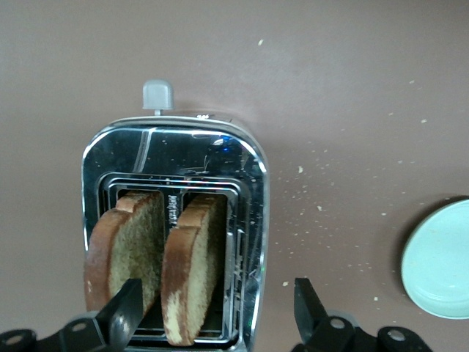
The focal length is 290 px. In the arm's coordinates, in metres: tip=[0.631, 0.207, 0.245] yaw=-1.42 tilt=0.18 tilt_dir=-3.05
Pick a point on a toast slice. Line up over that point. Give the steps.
Toast slice: pixel (126, 247)
Where the gripper would land: (225, 231)
Offset right in the picture: about -0.070 m
Offset up in the picture: about 0.003 m
Picture right, in the arm's axes = (cos(yaw), sin(yaw)) = (cos(-1.42), sin(-1.42)) = (0.150, -0.989)
Picture up, in the arm's axes = (-sin(yaw), cos(yaw)) = (0.989, 0.150)
Move = offset right * picture right + offset up * picture up = -0.070 * (0.150, -0.989) + 0.003 * (0.989, 0.150) = (-0.008, 0.070) m
Target = tip + move = (0.631, 0.207) + (-0.008, 0.070) = (0.623, 0.277) m
Length of the move = sqrt((-0.008)^2 + 0.070^2) = 0.070 m
Lined up before the move (within 0.02 m)? 0.070 >= 0.02, so no
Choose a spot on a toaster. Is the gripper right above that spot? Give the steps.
Toaster: pixel (187, 154)
Where the gripper would land: (225, 231)
Offset right in the picture: about -0.026 m
Offset up in the picture: about 0.065 m
Picture right, in the arm's axes = (cos(yaw), sin(yaw)) = (cos(-1.42), sin(-1.42)) = (0.150, -0.989)
Picture up, in the arm's axes = (-sin(yaw), cos(yaw)) = (0.989, 0.150)
Move = offset right * picture right + offset up * picture up = -0.026 * (0.150, -0.989) + 0.065 * (0.989, 0.150) = (0.060, 0.035) m
Target = tip + move = (0.631, 0.207) + (0.060, 0.035) = (0.691, 0.242) m
Length of the move = sqrt(0.060^2 + 0.035^2) = 0.069 m
Lined up (within 0.02 m)? 0.069 >= 0.02, so no
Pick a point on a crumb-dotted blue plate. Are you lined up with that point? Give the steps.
Crumb-dotted blue plate: pixel (435, 258)
Where the gripper would land: (225, 231)
Offset right in the picture: about 0.312 m
Offset up in the picture: about -0.137 m
Picture right, in the arm's axes = (cos(yaw), sin(yaw)) = (cos(-1.42), sin(-1.42)) = (0.150, -0.989)
Picture up, in the arm's axes = (-sin(yaw), cos(yaw)) = (0.989, 0.150)
Move = offset right * picture right + offset up * picture up = 0.312 * (0.150, -0.989) + (-0.137) * (0.989, 0.150) = (-0.089, -0.329) m
Target = tip + move = (0.631, 0.207) + (-0.089, -0.329) = (0.542, -0.122) m
Length of the move = sqrt((-0.089)^2 + (-0.329)^2) = 0.341 m
Lined up (within 0.02 m)? 0.341 >= 0.02, so no
